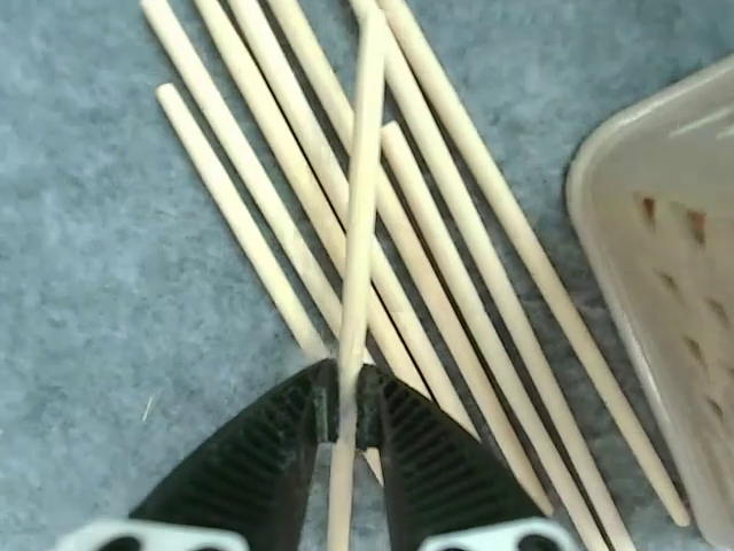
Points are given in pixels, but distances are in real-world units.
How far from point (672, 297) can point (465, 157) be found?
0.181ft

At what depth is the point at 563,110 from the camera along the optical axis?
125 mm

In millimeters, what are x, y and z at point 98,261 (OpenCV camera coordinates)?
(-73, -4, 134)

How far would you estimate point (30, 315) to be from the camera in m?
0.138

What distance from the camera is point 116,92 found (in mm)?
122

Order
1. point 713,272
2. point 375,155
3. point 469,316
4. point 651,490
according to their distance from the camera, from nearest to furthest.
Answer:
point 713,272, point 375,155, point 469,316, point 651,490

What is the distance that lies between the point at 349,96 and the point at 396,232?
0.112 feet

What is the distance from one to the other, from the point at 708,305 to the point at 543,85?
0.206 ft

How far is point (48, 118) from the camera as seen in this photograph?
0.124 meters

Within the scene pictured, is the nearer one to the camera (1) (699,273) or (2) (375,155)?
(1) (699,273)

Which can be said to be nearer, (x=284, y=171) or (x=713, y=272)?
(x=713, y=272)

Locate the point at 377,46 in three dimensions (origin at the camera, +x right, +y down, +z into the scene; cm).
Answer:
(-0.1, -5.1, 11.5)

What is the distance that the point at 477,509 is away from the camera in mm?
82

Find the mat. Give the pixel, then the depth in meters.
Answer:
(93,288), 0.136 meters

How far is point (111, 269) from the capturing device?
0.134 meters

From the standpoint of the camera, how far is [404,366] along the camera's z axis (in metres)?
0.138

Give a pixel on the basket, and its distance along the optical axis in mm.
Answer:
[654,230], 100 mm

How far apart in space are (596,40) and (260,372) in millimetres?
119

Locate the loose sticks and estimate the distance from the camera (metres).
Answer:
(459, 288), 0.133 metres

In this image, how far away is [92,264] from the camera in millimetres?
134
